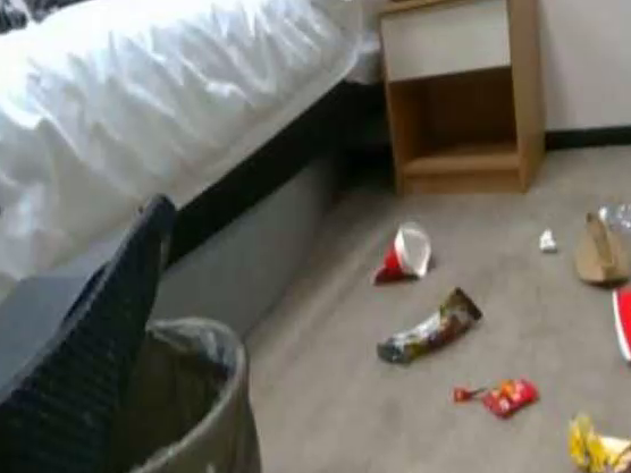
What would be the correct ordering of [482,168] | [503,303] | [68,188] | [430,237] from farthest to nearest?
[482,168] > [430,237] > [503,303] > [68,188]

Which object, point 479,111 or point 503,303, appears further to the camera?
point 479,111

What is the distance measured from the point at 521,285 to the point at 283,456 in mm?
546

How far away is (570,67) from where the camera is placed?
5.217ft

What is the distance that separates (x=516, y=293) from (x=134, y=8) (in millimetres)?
817

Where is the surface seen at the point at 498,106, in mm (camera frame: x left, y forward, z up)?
(-571, 1685, 305)

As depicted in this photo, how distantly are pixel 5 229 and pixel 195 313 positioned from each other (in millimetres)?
405

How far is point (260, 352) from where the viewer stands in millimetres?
1146

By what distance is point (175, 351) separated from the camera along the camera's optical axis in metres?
0.661

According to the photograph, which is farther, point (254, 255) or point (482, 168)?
point (482, 168)

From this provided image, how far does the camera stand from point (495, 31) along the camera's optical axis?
137.3 centimetres

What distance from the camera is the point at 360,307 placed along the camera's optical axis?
119.0 cm

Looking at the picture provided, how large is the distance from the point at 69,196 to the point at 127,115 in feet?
0.464

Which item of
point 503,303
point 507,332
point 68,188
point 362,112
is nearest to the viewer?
point 68,188

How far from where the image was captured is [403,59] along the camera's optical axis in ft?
4.996

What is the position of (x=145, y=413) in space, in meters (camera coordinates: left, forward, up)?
(0.198, 0.676, -0.157)

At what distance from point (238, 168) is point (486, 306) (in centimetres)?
55.6

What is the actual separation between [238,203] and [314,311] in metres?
0.240

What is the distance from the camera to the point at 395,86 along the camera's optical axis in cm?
160.3

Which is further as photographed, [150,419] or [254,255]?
[254,255]

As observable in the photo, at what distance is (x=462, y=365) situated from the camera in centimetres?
93.6

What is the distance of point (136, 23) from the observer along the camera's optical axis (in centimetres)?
99.3

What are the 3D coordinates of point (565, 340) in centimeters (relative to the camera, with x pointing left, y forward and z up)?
(-42.8, 91.3, -13.4)
